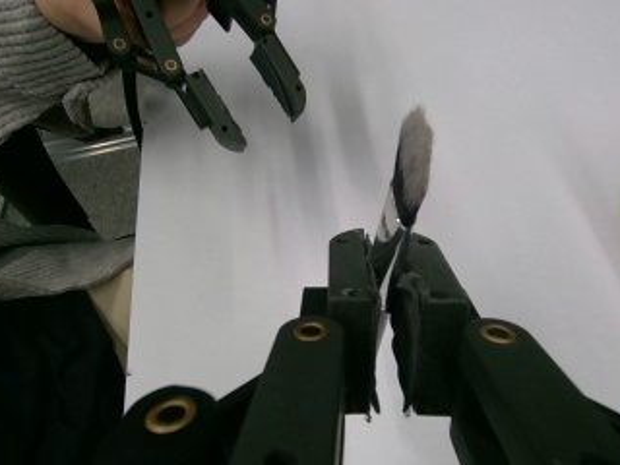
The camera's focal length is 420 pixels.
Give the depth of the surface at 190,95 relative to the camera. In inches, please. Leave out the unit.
8.4
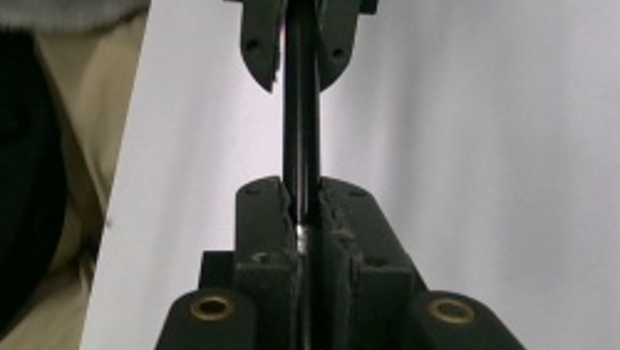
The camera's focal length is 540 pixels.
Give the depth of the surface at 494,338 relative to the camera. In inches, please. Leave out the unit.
2.8
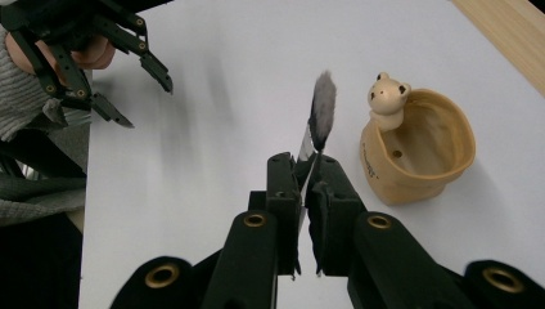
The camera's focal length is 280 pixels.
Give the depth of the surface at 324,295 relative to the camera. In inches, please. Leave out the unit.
9.3
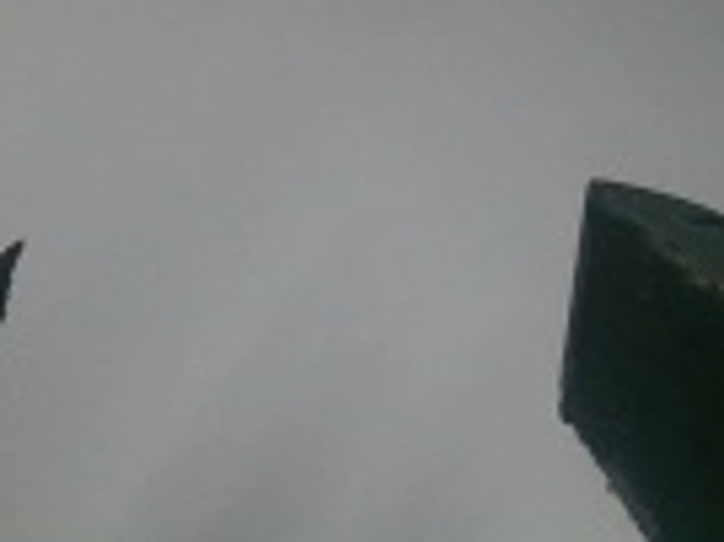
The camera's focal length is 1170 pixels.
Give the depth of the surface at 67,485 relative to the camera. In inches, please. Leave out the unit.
7.4
